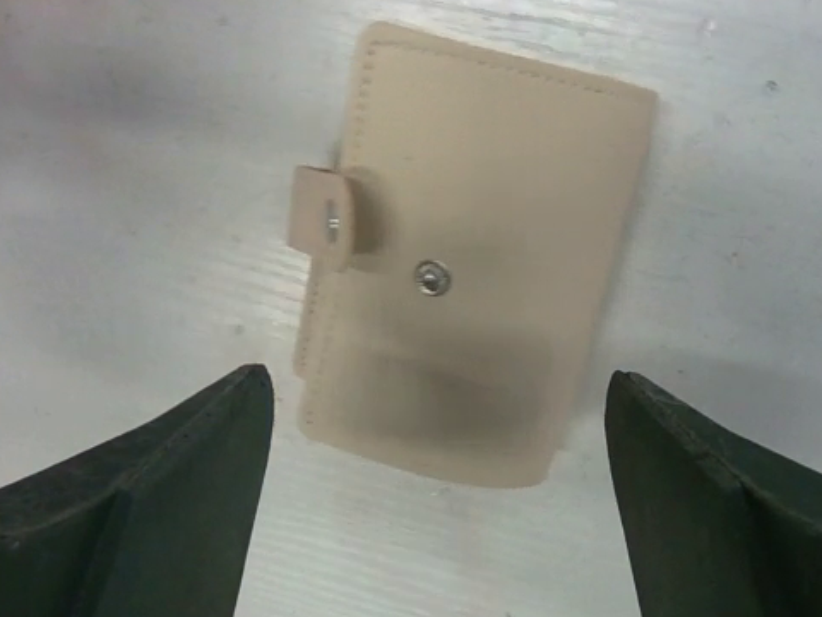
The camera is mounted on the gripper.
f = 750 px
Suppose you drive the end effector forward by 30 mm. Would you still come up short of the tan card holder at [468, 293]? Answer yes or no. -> Yes
